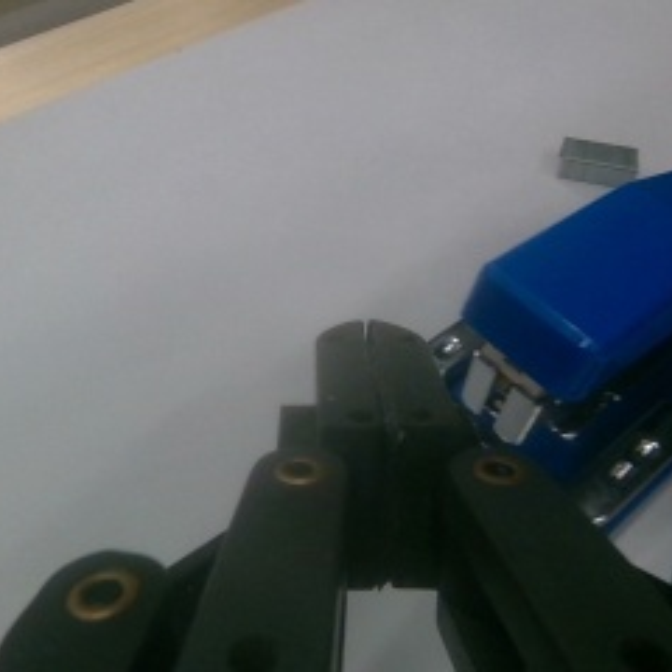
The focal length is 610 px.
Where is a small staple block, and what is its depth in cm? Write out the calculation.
Location: (595, 161)
Edge pixels: (560, 157), (637, 169)
Size in the image = √((637 - 560)² + (169 - 157)²) = 78 px
Actual size ≈ 2.4 cm
Distance = focal length × actual size / size in the image = 610 × 2.4 / 78 = 18.8 cm
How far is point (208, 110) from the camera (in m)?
0.231
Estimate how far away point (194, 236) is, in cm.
19.0
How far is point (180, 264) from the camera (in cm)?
18.3
